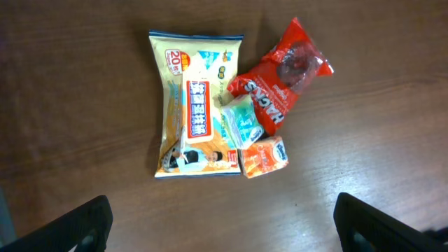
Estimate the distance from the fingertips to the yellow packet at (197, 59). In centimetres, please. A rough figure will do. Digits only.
26
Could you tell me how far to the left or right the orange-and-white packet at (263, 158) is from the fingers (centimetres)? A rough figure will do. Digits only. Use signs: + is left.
-6
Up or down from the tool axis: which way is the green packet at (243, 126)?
down
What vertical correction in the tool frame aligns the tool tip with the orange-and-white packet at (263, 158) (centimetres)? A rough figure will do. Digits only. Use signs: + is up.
-14
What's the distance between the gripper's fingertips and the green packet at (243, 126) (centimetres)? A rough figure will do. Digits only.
25
